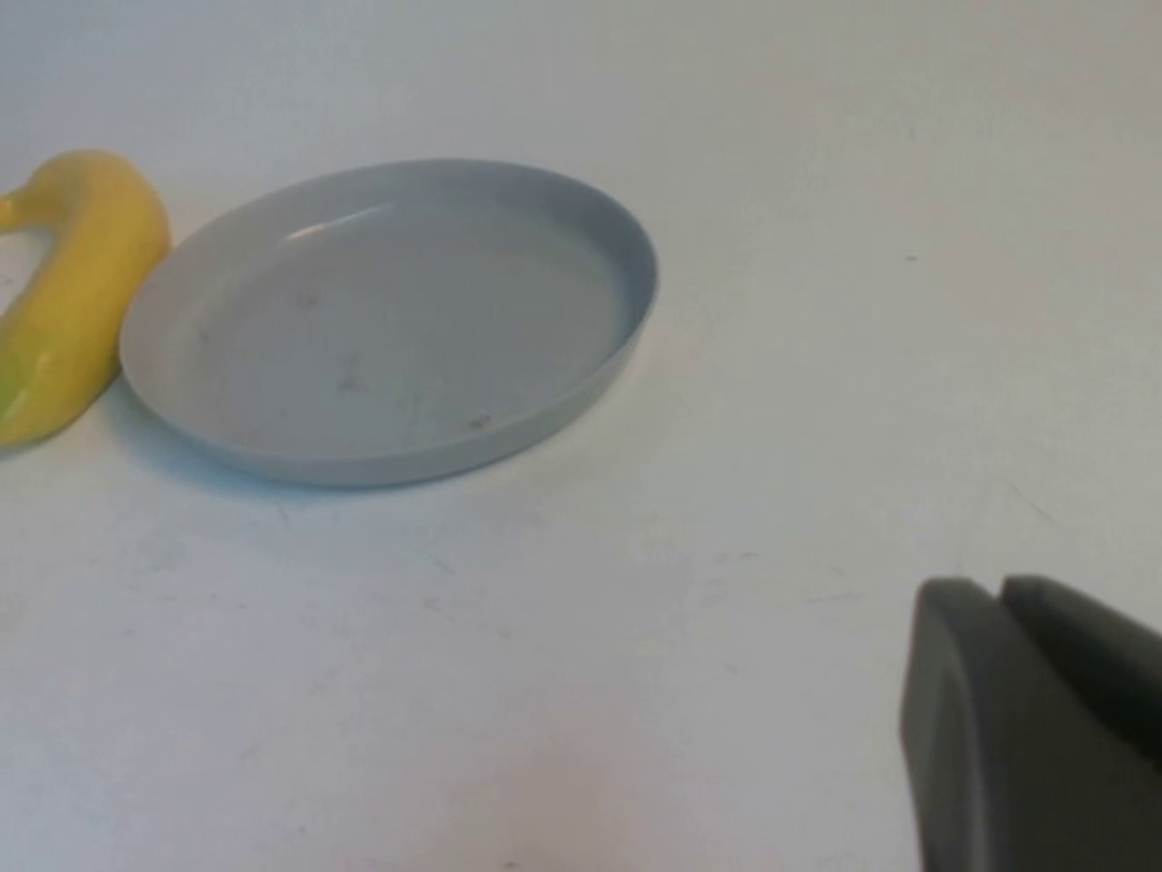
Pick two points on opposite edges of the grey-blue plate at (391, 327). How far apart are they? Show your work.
Actual size ≈ 19.0 cm
Edge pixels: (122, 364), (655, 287)
Size in pixels = √((655 - 122)² + (364 - 287)²) = 539 px
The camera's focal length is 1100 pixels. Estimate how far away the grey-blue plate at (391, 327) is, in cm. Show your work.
Depth = focal length × actual size / size in pixels = 1100 × 19.0 / 539 = 38.8 cm
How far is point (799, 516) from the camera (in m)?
0.326
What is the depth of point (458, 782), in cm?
27.0
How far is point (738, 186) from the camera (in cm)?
47.7
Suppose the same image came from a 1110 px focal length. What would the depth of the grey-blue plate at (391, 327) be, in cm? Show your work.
Depth = focal length × actual size / size in pixels = 1110 × 19.0 / 539 = 39.1 cm
